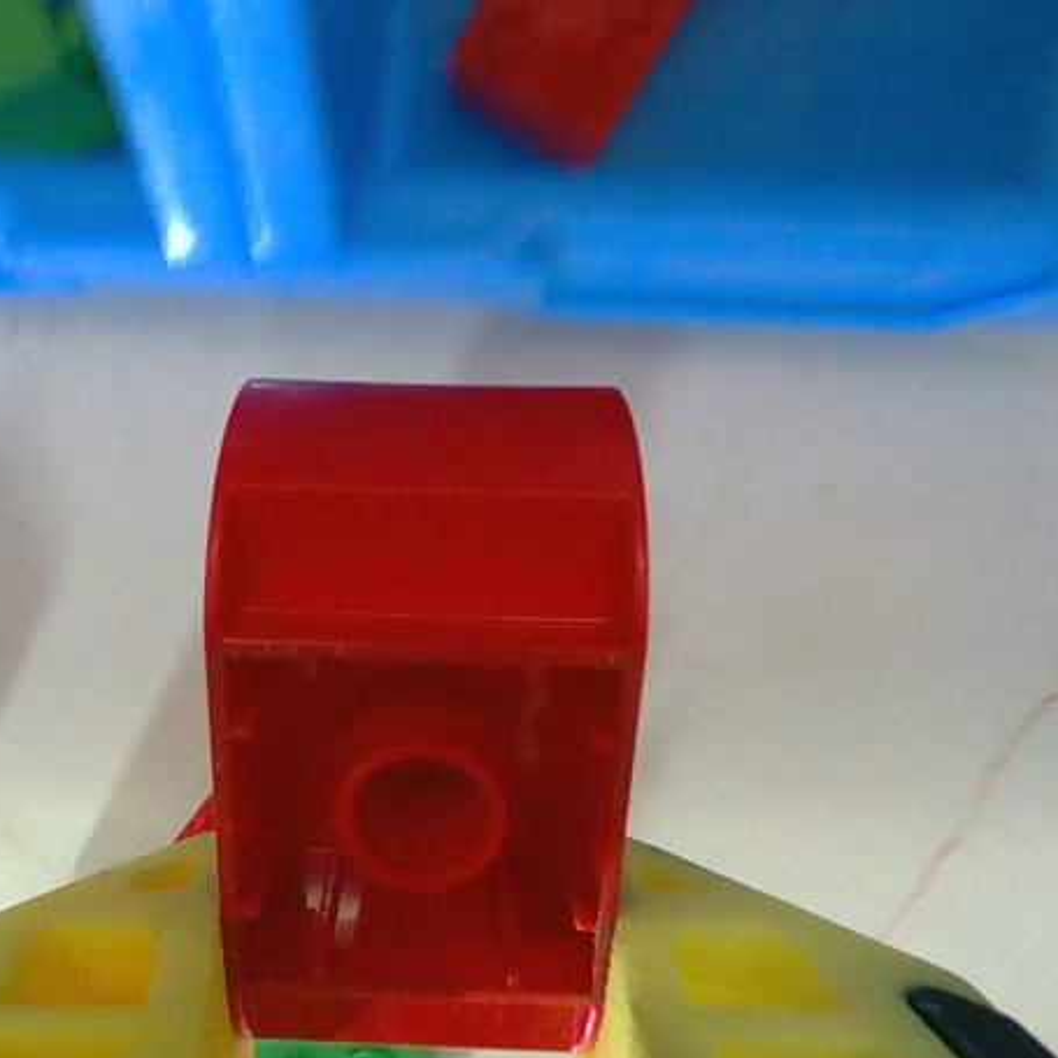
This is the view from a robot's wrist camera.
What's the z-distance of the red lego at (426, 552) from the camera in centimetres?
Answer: 6.8
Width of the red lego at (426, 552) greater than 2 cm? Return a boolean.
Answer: true
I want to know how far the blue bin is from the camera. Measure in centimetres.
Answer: 17.7
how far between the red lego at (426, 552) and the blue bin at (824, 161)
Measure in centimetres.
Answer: 15.6
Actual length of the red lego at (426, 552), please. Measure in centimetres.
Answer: 5.4
